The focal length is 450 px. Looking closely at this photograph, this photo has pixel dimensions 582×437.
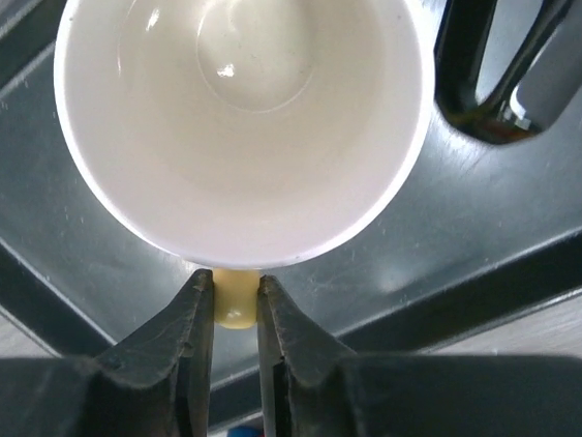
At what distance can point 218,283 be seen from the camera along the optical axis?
135 mm

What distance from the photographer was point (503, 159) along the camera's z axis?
21.5cm

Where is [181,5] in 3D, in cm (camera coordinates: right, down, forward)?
(-3.7, -7.2, 15.0)

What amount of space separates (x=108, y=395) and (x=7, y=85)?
0.672 feet

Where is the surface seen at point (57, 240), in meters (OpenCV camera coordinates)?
(-0.129, 0.012, 0.233)

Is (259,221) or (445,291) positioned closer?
(259,221)

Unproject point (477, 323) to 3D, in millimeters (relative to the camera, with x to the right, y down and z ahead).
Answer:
(93, 53, 235)

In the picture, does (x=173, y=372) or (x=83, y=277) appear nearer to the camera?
(x=173, y=372)

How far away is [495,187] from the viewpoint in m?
0.22

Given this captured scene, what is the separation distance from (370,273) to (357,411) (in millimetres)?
217

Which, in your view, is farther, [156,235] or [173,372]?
[156,235]

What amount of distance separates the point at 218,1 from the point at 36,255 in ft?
0.56

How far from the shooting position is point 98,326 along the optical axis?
0.868 ft

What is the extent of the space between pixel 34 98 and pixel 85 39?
115 mm

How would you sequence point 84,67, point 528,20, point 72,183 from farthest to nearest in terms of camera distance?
point 72,183 > point 528,20 > point 84,67

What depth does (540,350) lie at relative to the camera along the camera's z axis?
0.910 feet

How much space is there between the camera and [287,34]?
0.17 meters

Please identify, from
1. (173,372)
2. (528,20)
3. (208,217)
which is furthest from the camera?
(528,20)

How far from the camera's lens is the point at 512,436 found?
32 millimetres

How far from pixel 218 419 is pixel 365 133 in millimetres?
227

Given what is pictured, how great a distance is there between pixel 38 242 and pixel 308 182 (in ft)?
0.58

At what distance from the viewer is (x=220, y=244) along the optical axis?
122mm

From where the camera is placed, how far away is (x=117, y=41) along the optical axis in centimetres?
11.8
